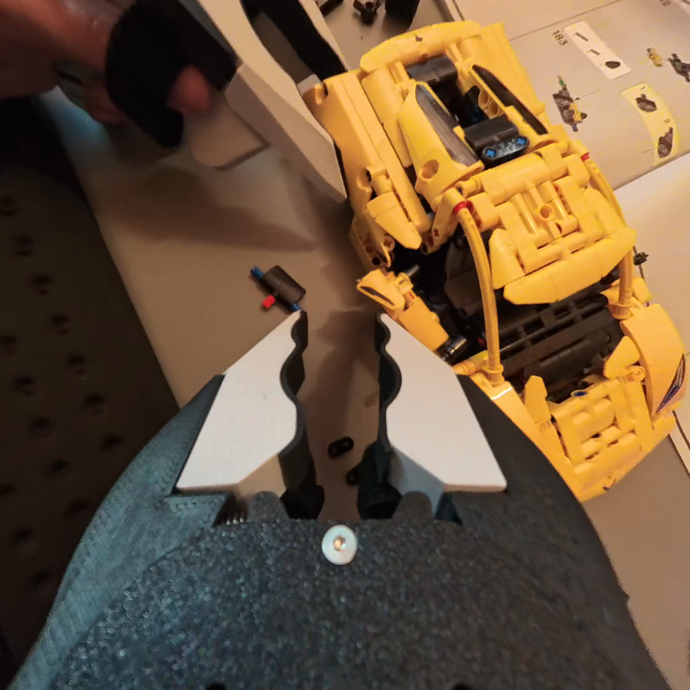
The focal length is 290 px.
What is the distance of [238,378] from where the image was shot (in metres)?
0.092

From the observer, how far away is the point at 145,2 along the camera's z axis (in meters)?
0.088

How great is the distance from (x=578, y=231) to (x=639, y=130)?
14.5 cm

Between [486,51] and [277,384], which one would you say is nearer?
[277,384]

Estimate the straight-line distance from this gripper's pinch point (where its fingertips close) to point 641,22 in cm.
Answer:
31.5

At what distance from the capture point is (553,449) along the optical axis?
0.140 meters

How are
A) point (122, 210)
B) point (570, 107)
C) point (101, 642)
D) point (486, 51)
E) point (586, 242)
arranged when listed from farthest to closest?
1. point (570, 107)
2. point (122, 210)
3. point (486, 51)
4. point (586, 242)
5. point (101, 642)

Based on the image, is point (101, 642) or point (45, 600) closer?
point (101, 642)

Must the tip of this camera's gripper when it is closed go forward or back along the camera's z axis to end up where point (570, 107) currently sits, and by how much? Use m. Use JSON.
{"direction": "forward", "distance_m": 0.039}

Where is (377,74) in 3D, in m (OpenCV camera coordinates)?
(0.015, -0.129, 0.138)

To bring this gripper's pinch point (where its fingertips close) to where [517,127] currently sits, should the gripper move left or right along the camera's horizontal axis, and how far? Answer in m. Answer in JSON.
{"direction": "right", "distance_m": 0.077}

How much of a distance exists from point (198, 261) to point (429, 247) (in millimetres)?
132

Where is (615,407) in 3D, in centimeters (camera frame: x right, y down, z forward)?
(13.3, 3.1, 14.3)

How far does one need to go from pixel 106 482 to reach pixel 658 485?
322mm

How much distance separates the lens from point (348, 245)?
0.182 meters

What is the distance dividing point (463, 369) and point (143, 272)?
0.600 ft

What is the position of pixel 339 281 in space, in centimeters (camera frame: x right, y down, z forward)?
(-0.3, -3.9, 18.0)

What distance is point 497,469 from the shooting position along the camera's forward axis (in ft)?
0.215

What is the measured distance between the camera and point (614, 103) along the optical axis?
7.57 inches

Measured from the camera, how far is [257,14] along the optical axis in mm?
141

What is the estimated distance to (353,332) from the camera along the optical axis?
178 mm

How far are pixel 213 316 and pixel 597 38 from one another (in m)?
0.329

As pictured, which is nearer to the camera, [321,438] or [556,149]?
[556,149]

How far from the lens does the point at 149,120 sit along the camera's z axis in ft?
0.389

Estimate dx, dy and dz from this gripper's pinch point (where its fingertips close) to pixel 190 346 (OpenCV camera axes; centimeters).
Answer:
(-8.8, 1.6, 1.4)

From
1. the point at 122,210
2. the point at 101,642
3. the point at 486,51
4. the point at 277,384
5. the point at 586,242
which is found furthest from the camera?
the point at 122,210

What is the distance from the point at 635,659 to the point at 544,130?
6.79 inches
